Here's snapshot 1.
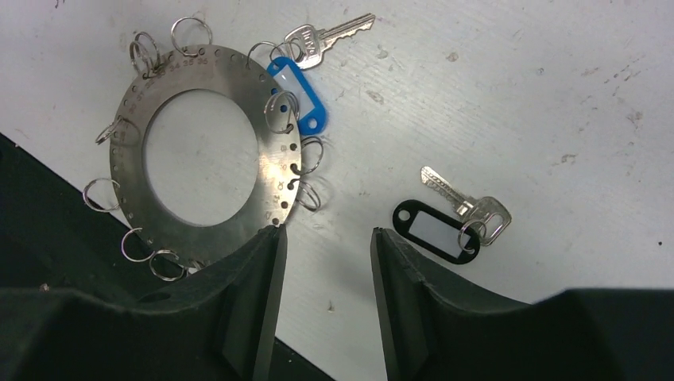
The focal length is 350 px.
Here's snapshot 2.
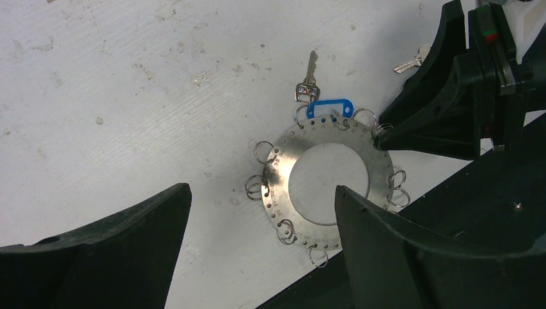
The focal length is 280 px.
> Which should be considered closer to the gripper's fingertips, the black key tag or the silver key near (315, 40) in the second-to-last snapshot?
black key tag
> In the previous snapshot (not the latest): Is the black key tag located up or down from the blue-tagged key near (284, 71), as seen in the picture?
down
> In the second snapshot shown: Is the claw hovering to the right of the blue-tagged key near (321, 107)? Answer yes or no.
No
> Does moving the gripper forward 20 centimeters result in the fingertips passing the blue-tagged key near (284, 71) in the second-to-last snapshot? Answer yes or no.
Yes
